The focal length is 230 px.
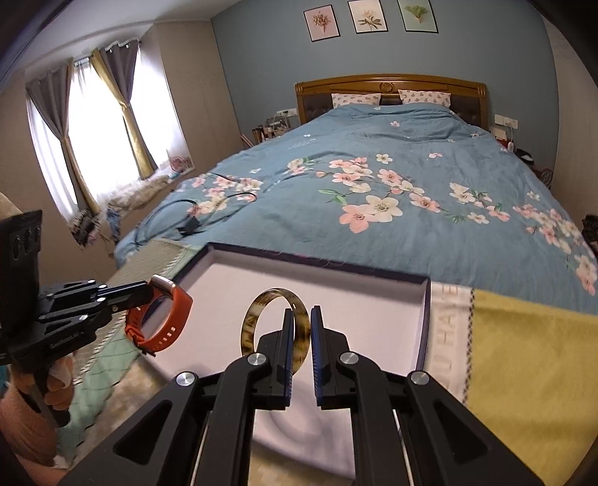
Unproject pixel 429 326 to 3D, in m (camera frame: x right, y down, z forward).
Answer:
(0.126, 0.066, 0.191)

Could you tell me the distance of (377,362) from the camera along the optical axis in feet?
0.584

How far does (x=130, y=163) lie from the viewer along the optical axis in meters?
1.806

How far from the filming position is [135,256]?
0.413 m

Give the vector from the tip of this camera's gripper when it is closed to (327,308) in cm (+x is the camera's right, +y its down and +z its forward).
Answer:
(2.8, 1.4, 10.4)

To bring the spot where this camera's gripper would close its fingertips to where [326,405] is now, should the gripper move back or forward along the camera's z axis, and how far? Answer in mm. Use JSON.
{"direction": "back", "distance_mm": 62}

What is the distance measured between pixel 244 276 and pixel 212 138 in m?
2.577

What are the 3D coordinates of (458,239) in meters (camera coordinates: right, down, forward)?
(0.307, -0.037, 0.369)

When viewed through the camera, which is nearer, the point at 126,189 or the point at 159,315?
the point at 159,315

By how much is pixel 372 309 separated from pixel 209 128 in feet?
8.928

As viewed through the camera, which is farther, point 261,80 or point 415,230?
point 261,80

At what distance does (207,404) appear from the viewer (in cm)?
6.5

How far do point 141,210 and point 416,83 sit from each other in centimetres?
267.0

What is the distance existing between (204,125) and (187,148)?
1.191 feet

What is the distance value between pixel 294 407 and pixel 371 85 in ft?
7.239

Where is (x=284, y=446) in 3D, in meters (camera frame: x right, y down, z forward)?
(-0.013, 0.147, 0.135)

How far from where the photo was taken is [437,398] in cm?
5.4

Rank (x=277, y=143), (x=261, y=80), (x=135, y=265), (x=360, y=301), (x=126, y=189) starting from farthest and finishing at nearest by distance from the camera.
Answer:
1. (x=261, y=80)
2. (x=126, y=189)
3. (x=277, y=143)
4. (x=135, y=265)
5. (x=360, y=301)

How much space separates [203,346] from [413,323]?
21.8 cm

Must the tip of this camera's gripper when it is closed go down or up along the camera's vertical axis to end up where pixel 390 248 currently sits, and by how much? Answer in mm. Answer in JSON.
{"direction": "up", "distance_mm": 55}

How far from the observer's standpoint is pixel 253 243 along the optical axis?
47.4cm

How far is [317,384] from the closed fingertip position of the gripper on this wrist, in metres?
0.058

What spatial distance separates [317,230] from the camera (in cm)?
45.5

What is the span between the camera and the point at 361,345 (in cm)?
19.4

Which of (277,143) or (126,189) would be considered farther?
(126,189)

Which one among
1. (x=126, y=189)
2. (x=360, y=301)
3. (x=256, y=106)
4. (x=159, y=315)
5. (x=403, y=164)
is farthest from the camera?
(x=256, y=106)

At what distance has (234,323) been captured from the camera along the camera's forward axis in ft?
0.789
